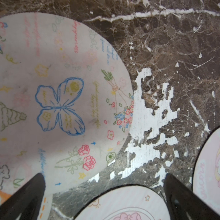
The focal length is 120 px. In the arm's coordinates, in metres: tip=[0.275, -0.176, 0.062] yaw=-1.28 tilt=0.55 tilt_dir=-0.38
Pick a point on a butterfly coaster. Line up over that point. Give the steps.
Butterfly coaster: at (38, 106)
Spot straight below the gripper: (88, 153)
Offset right in the image: about -0.050 m
Offset up in the image: about 0.053 m
Image right, in the arm's axes = (cos(yaw), sin(yaw)) = (cos(-1.28), sin(-1.28)) = (0.287, -0.958)
Image up, in the arm's axes = (-sin(yaw), cos(yaw)) = (0.958, 0.287)
Move = offset right * image right + offset up * image up = -0.050 * (0.287, -0.958) + 0.053 * (0.958, 0.287) = (0.036, 0.063) m
Goal = tip + move = (0.275, -0.176) + (0.036, 0.063) = (0.311, -0.113) m
Distance to move = sqrt(0.036^2 + 0.063^2) = 0.073 m
Already lined up (within 0.02 m)? 0.073 >= 0.02, so no
